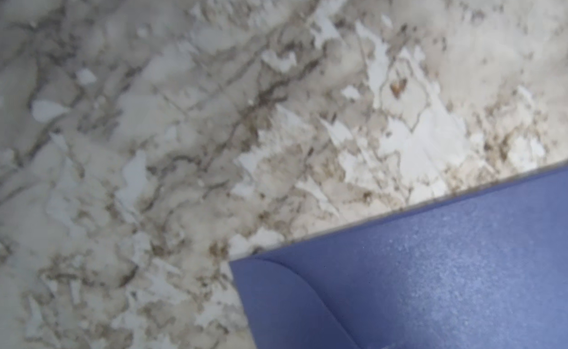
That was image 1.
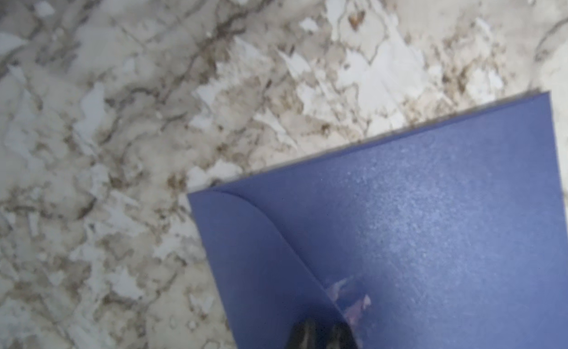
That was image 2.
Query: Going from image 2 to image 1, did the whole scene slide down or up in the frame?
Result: down
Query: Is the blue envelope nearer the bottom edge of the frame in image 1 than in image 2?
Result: yes
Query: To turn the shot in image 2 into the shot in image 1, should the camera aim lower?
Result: no
